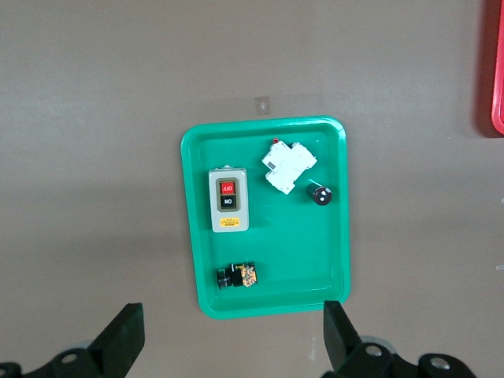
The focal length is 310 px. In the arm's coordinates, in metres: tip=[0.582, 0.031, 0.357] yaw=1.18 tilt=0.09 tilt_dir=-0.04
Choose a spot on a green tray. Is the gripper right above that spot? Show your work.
Green tray: at (296, 240)
Spot straight below the gripper: (241, 198)
Offset right in the picture: about 0.094 m
Offset up in the picture: about -0.089 m
Picture right, in the arm's axes = (cos(yaw), sin(yaw)) = (cos(1.18), sin(1.18)) = (0.381, 0.925)
Picture up, in the arm's axes = (-sin(yaw), cos(yaw)) = (-0.925, 0.381)
Move = offset right * picture right + offset up * picture up = 0.094 * (0.381, 0.925) + (-0.089) * (-0.925, 0.381) = (0.118, 0.053) m
Goal = tip + move = (0.582, 0.031) + (0.118, 0.053) = (0.700, 0.084) m
Length of the move = sqrt(0.118^2 + 0.053^2) = 0.129 m
Lined up (within 0.02 m)? 0.129 >= 0.02, so no
